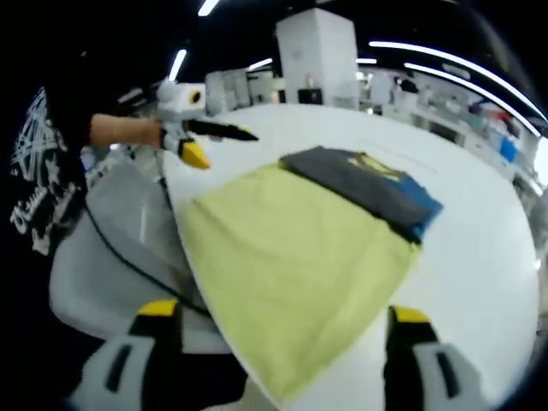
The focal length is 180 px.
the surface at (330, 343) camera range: 0.13m
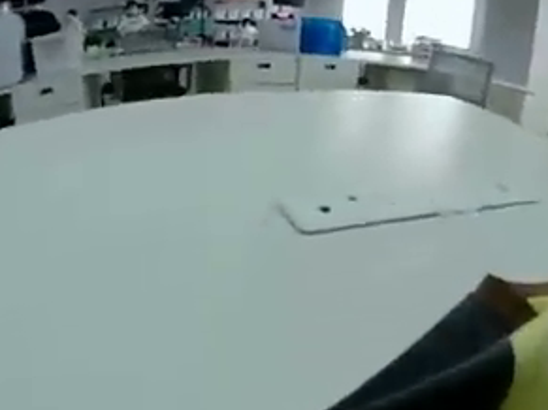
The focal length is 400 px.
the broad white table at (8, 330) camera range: 0.18m
